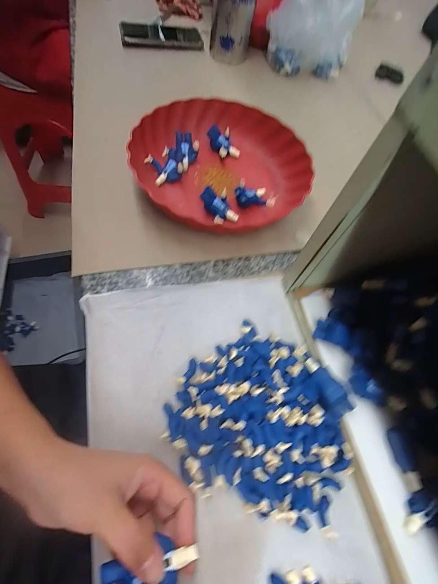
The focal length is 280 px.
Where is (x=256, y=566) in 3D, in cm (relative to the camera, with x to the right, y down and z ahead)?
(3.0, 22.2, 22.4)

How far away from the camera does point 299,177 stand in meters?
0.394

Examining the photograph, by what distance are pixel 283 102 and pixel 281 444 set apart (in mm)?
714

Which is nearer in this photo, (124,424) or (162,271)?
(124,424)

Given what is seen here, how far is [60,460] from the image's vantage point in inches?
7.46

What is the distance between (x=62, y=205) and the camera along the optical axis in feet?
3.783

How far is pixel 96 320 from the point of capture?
30.1 centimetres

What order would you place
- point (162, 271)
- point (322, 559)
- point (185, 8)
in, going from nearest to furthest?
point (322, 559) → point (162, 271) → point (185, 8)

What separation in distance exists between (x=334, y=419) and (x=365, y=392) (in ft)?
0.140

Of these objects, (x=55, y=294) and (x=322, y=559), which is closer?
(x=322, y=559)

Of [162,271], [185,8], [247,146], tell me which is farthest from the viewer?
[185,8]

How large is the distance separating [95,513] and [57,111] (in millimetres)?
1054

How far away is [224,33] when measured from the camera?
1.746 ft

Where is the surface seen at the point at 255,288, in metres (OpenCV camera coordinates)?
(0.044, -0.004, 0.337)

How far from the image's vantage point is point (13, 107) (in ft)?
2.819

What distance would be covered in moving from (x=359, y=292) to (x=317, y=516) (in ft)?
0.697

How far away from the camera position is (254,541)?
0.753 ft

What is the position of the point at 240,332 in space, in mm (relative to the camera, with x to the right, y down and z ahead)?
(24, 45, 308)

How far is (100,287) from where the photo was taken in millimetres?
313

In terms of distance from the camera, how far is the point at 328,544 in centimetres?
23.8

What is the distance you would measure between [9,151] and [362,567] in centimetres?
146.8

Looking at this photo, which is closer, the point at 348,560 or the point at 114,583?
the point at 114,583

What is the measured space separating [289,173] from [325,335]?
25.2cm
